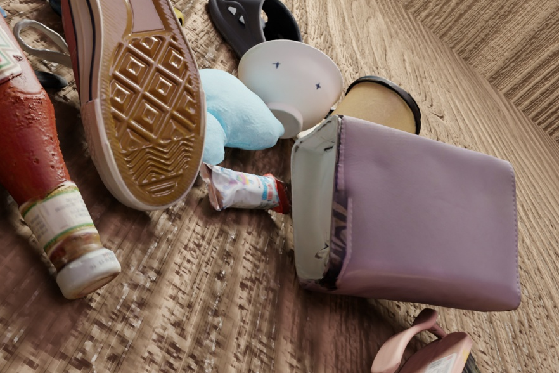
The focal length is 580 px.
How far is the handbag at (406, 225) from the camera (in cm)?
51.9
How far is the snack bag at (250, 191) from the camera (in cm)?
50.4
